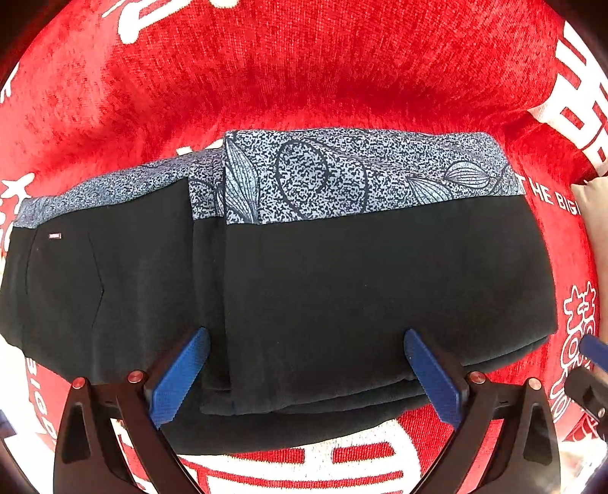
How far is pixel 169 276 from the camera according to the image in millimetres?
115

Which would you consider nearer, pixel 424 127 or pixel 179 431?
pixel 179 431

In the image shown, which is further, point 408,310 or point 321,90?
point 321,90

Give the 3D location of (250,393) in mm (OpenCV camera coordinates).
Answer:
(-24, 58, 87)

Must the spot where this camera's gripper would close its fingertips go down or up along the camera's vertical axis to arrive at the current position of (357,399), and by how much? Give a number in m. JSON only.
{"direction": "down", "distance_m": 0.031}

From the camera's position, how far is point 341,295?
99mm

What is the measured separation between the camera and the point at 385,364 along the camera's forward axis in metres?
0.091

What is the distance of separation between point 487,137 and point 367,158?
0.114 m

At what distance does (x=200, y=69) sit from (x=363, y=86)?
12.6 cm

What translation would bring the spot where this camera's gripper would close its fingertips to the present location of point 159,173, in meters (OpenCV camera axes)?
(-0.102, -0.095, 0.003)

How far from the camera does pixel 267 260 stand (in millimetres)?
102

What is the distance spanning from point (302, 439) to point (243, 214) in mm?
118

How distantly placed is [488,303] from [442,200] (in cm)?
6.2

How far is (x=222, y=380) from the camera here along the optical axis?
3.78 inches

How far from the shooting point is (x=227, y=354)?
3.93 inches

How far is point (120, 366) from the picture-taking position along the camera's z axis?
0.326ft

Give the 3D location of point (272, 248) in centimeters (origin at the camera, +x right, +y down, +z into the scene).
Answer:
(-1.5, -0.5, 10.4)

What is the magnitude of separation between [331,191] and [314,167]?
0.046 ft

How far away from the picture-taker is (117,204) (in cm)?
13.8

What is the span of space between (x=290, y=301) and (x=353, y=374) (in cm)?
4.2

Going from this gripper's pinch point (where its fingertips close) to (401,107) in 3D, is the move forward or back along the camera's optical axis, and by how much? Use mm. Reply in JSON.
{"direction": "forward", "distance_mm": 29}

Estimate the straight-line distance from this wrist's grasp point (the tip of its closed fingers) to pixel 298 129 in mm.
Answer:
152

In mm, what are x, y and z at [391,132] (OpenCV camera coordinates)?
(50, -73, 115)

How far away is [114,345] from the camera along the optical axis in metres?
0.104
